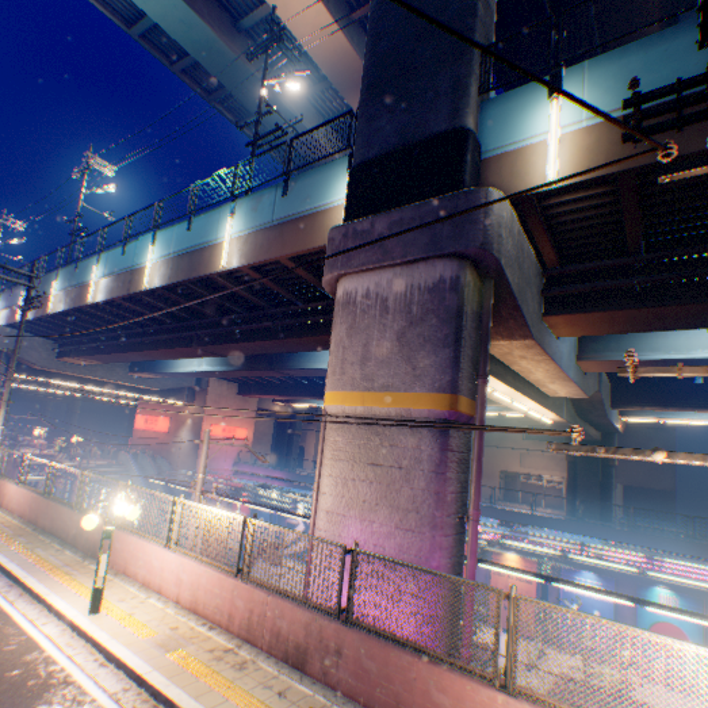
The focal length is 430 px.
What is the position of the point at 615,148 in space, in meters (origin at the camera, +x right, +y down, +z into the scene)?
(4.75, -3.72, 8.58)

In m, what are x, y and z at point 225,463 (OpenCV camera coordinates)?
(-12.75, 10.92, 41.30)

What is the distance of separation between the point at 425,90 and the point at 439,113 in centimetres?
85

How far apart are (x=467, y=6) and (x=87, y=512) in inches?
640

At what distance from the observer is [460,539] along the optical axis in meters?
8.65

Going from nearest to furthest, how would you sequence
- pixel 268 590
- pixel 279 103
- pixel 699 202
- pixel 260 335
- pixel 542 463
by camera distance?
1. pixel 268 590
2. pixel 699 202
3. pixel 260 335
4. pixel 279 103
5. pixel 542 463

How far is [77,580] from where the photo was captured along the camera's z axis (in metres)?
9.63

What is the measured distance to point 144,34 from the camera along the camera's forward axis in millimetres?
24433

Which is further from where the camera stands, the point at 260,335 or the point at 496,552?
the point at 496,552

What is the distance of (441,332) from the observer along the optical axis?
8804 mm

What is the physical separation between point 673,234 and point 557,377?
231 inches

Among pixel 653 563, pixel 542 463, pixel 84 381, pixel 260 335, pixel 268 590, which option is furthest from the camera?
pixel 542 463

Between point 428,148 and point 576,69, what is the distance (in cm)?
305

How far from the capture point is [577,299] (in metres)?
11.6

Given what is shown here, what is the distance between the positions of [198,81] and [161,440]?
103 ft

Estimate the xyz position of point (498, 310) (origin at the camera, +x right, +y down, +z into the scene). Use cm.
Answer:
(332, -95, 1038)

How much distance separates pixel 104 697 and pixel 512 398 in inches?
590

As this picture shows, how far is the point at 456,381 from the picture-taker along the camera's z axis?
8522mm

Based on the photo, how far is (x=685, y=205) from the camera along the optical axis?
9498mm

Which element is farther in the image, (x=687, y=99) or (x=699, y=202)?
(x=699, y=202)

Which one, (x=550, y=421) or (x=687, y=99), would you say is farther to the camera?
(x=550, y=421)

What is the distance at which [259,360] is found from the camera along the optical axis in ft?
84.7

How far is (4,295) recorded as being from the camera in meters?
28.8
